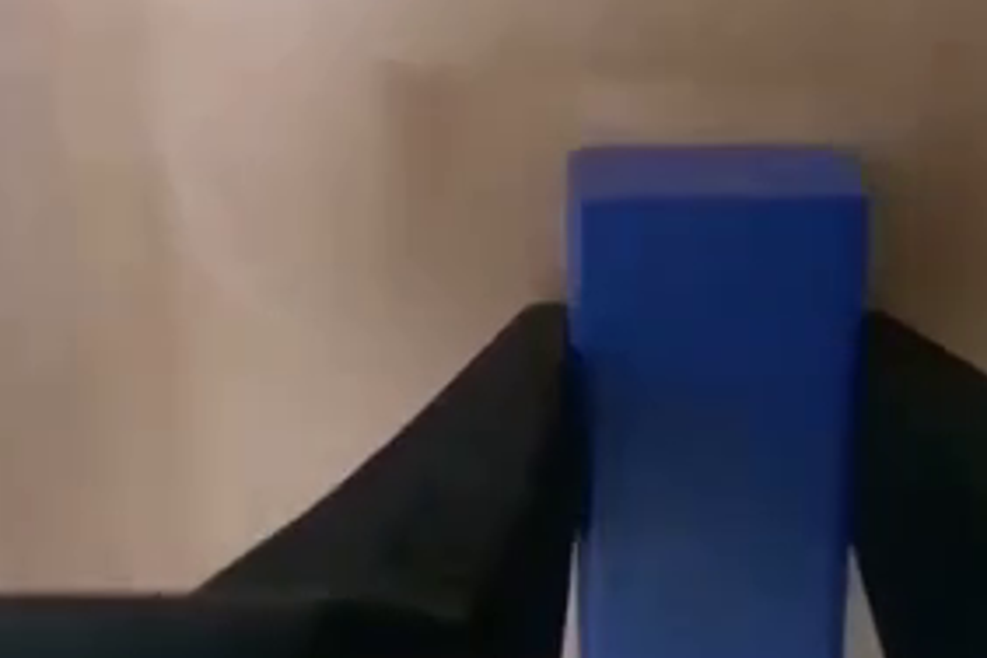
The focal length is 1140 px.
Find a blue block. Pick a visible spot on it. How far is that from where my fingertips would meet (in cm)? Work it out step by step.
Where the fingertips would meet: pixel (695, 375), depth ≈ 11.0 cm
Blue block: pixel (712, 376), depth ≈ 9.1 cm
Forward = object depth - fingertip depth = 9.1 - 11.0 = -1.9 cm
Right of the fingertips ≈ 0.0 cm
Down from the fingertips ≈ -0.3 cm
Straight-line distance = √(forward² + right² + down²) = √((-1.9)² + 0.0² + (-0.3)²) = 1.9 cm
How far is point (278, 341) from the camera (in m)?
0.106
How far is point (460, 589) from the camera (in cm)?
6.1
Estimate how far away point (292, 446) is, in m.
0.109
